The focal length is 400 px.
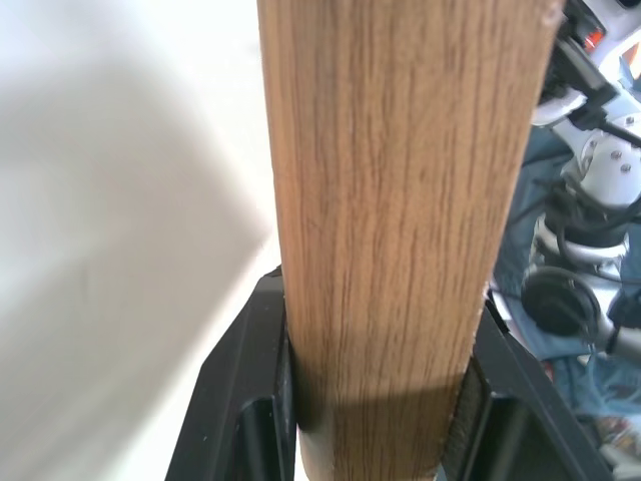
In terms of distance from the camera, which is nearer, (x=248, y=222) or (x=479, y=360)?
(x=479, y=360)

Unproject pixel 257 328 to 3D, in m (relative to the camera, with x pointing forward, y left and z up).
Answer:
(0.067, 0.011, -0.015)

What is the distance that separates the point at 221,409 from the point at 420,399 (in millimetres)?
31

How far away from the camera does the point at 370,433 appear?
0.07 meters

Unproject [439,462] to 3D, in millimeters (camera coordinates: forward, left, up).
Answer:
(72, -22, -41)

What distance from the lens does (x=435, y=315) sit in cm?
5.7

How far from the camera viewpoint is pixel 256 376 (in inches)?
2.31

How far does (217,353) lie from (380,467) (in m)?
0.04

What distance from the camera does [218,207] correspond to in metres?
0.20

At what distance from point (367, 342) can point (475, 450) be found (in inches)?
0.99

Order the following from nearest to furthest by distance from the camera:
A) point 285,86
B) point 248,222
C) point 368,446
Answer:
point 285,86
point 368,446
point 248,222

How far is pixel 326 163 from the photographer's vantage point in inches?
1.94

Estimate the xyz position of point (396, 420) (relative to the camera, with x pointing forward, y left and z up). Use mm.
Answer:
(66, -13, -30)

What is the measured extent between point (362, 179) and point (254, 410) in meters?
0.04

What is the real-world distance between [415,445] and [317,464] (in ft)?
0.06

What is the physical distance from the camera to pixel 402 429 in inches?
2.64

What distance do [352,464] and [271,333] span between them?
0.03 meters

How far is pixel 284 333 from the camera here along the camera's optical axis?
6.8 centimetres

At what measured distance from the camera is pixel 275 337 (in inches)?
2.57

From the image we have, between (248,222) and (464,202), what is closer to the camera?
(464,202)

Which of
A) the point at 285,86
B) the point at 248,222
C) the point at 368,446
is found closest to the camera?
the point at 285,86

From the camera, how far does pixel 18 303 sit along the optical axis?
11.7 centimetres
